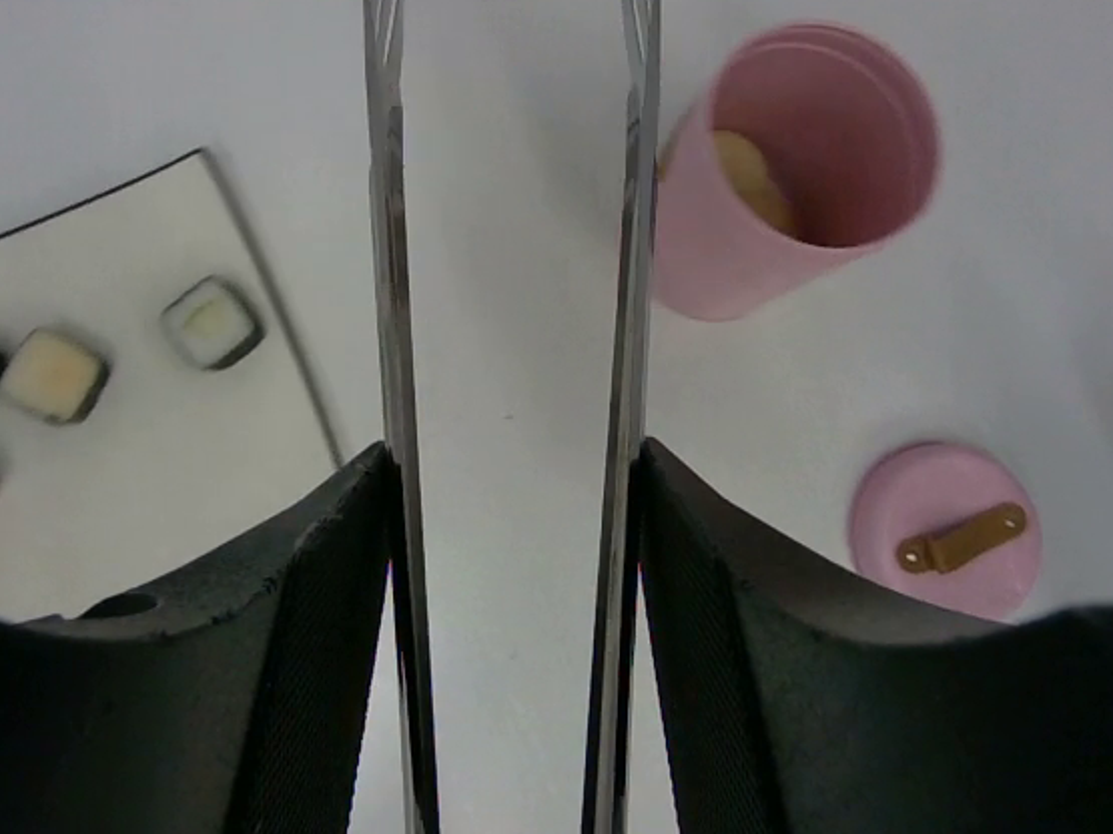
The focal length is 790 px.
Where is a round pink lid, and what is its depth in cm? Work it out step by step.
Pixel: (931, 486)
Endpoints: (854, 496), (1039, 551)
Size in the image = sqrt((1039 - 854)^2 + (551 - 496)^2) = 193 px
Physical size ≈ 10.7 cm
Depth = focal length * physical size / size in the image = 790 * 10.7 / 193 = 43.8 cm
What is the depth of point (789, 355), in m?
0.47
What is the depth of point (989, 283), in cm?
49.0
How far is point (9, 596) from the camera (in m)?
0.41
